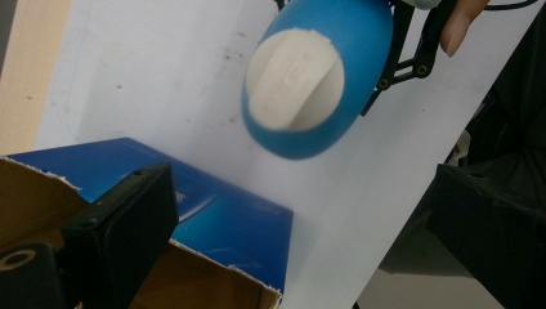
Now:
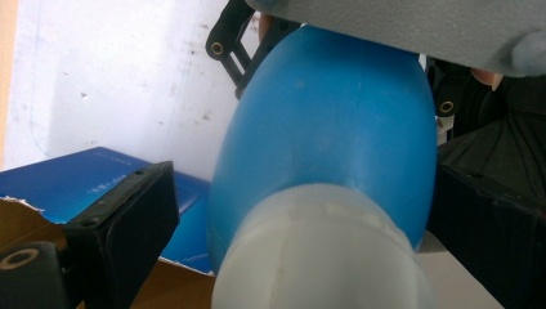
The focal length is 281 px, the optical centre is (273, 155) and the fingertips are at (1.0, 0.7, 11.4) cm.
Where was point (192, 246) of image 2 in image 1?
[214, 239]
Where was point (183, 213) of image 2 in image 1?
[204, 208]
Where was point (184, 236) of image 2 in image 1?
[205, 229]
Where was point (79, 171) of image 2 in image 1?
[109, 158]
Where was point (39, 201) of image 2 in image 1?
[77, 180]
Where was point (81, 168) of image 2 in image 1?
[111, 155]
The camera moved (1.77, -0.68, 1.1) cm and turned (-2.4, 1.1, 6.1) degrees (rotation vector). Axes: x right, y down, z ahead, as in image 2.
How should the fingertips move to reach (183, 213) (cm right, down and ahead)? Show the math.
In image 1: (204, 208)
Lens distortion: small
Without the rotation = (204, 208) rotated by (2.4, -1.1, -6.1) degrees = (204, 203)
Parallax in x = 204 − 183 = 21 px
Pixels from centre = 204 − 273 = -69 px
Depth = (focal length × move right − pixels from centre × move ahead) / parallax = (281 × 1.77 − (-69) × 1.1) / 21 = (497.37 − (-75.9)) / 21 = 573.27 / 21 = 27.3 cm
Right of the camera = (x − centre x) × depth / focal length = (183 − 273) × 27.3 / 281 = -8.7 cm
Down from the camera = (y − centre y) × depth / focal length = (213 − 155) × 27.3 / 281 = 5.6 cm
From the fingertips = (right, down, depth) − fingertips = (-8.7, 5.6, 27.3) − (1.0, 0.7, 11.4) = (-9.7, 4.9, 15.9) cm
Would the fingertips close on that exact spot? no
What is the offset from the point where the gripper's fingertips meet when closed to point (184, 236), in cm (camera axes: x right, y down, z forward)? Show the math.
In image 1: (205, 229)
Lens distortion: small
Without the rotation = (205, 229) rotated by (2.4, -1.1, -6.1) degrees = (208, 224)
Parallax in x = 208 − 184 = 24 px
Pixels from centre = 208 − 273 = -65 px
Depth = (focal length × move right − pixels from centre × move ahead) / parallax = (281 × 1.77 − (-65) × 1.1) / 24 = (497.37 − (-71.5)) / 24 = 568.87 / 24 = 23.7 cm
Right of the camera = (x − centre x) × depth / focal length = (184 − 273) × 23.7 / 281 = -7.5 cm
Down from the camera = (y − centre y) × depth / focal length = (236 − 155) × 23.7 / 281 = 6.8 cm
From the fingertips = (right, down, depth) − fingertips = (-7.5, 6.8, 23.7) − (1.0, 0.7, 11.4) = (-8.5, 6.1, 12.3) cm
Would the fingertips close on that exact spot? no
